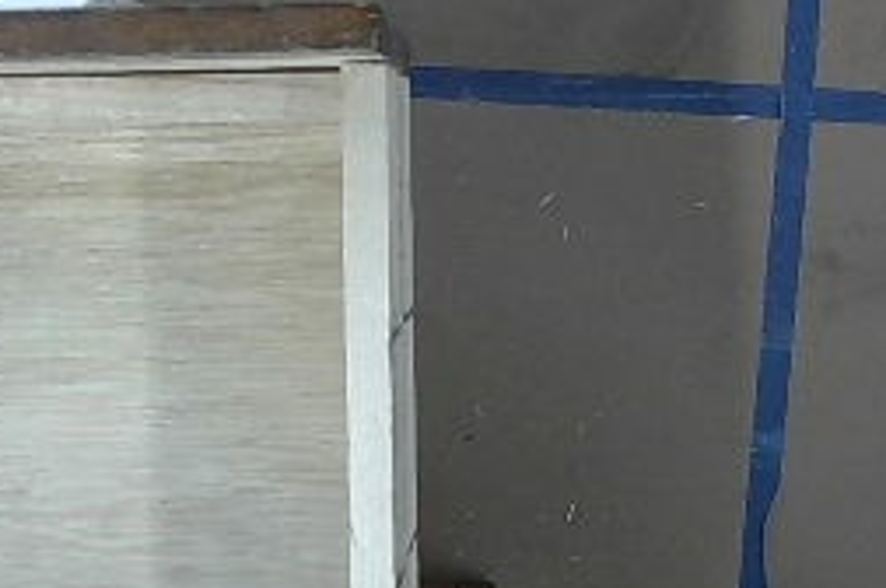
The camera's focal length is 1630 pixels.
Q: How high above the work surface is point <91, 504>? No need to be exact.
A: Roughly 12 cm
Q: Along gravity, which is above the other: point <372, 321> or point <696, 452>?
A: Point <372, 321>
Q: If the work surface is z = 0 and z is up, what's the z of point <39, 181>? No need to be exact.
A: Roughly 12 cm
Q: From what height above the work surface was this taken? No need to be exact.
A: Roughly 49 cm
